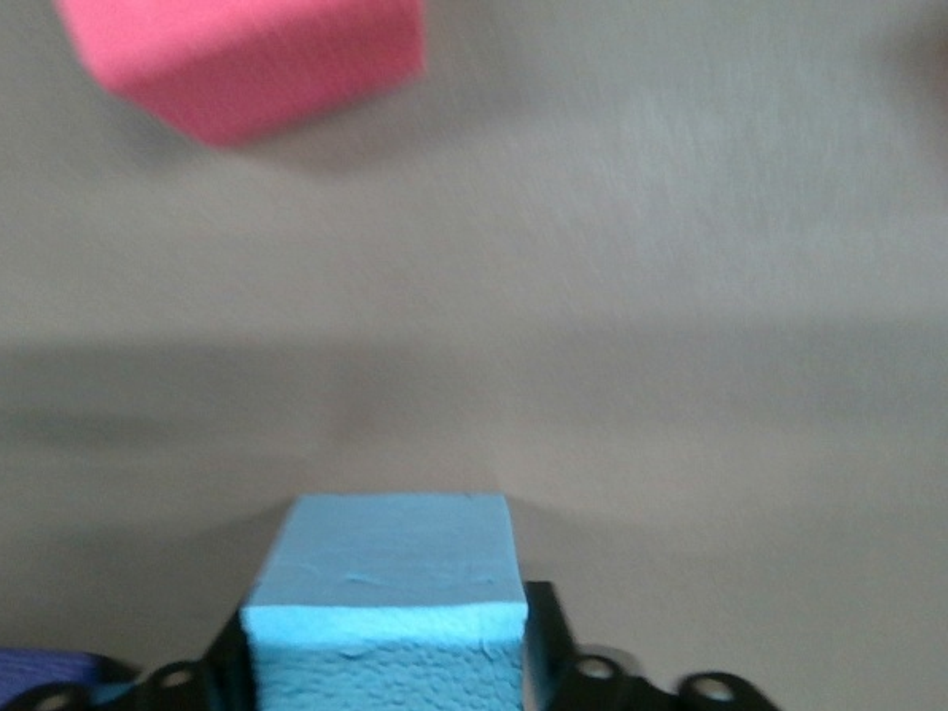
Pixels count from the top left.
Along the horizontal axis, is the end effector left of the red foam cube near 228,70? Yes or no? -> no
Is the light blue block near 384,616 sitting left or right of the red foam cube near 228,70 in the photo? -> right
Vertically in the image, from the red foam cube near 228,70 to the light blue block near 384,616: up or down? -> down
